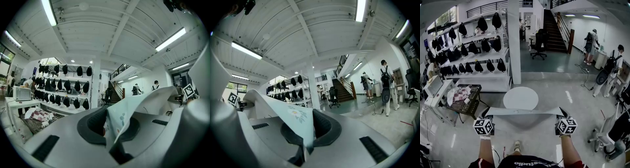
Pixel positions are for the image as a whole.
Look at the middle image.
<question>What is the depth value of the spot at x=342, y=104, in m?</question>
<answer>Approx. 2.55 metres</answer>
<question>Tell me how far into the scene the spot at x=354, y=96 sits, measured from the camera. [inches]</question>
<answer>Approx. 113 inches</answer>
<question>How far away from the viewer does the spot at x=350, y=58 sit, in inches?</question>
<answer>Approx. 93 inches</answer>
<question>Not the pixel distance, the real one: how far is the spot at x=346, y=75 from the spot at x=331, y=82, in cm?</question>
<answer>Approx. 203 centimetres</answer>
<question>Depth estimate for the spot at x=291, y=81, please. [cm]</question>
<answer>Approx. 143 centimetres</answer>
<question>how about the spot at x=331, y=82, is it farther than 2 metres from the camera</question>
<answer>Yes</answer>
